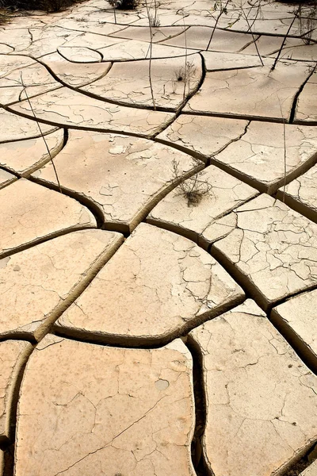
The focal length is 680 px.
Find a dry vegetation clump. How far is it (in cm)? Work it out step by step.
Pixel: (191, 184)
Edges: (174, 159), (200, 200)
Apparent span = √((200 − 174)² + (200 − 159)²) = 49 px
True span ≈ 12.6 cm
Depth = focal length × true span / apparent span = 680 × 12.6 / 49 = 174.9 cm
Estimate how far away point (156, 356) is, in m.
1.416
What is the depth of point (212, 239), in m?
1.634
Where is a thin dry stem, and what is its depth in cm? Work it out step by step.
Pixel: (42, 135)
Edges: (20, 73), (61, 192)
Apparent span = √((61 − 20)² + (192 − 73)²) = 126 px
True span ≈ 36.0 cm
Depth = focal length × true span / apparent span = 680 × 36.0 / 126 = 194.3 cm
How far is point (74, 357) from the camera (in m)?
1.426
